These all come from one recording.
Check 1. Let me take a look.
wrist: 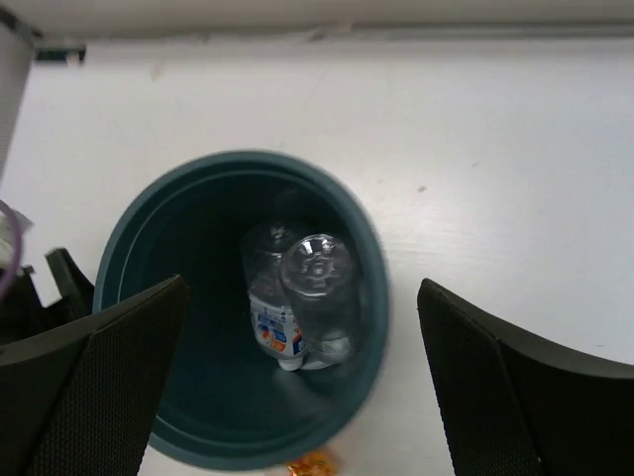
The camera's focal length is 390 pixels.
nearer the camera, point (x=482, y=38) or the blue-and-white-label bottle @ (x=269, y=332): The blue-and-white-label bottle @ (x=269, y=332).
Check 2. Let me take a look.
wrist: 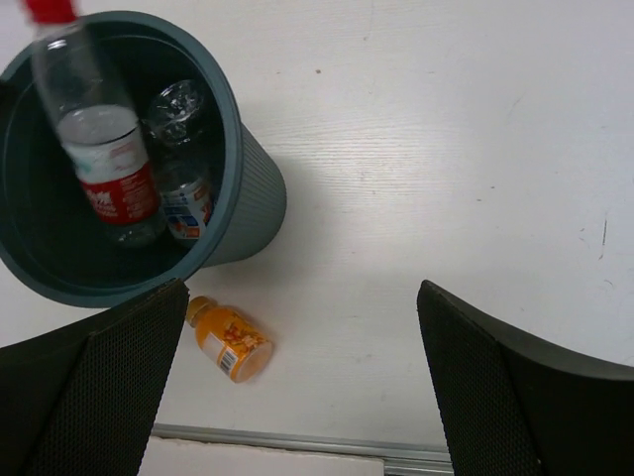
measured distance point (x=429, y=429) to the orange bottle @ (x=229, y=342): 266 millimeters.
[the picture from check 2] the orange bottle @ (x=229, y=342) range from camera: 455 millimeters.
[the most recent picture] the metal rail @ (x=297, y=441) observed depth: 503 millimeters.
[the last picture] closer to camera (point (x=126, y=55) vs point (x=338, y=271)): Point (x=126, y=55).
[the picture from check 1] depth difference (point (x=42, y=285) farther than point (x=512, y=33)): 98 millimeters.
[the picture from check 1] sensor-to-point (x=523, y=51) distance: 509 millimeters.
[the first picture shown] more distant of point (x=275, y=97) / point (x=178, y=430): Point (x=275, y=97).
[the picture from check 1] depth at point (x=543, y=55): 502 millimeters.
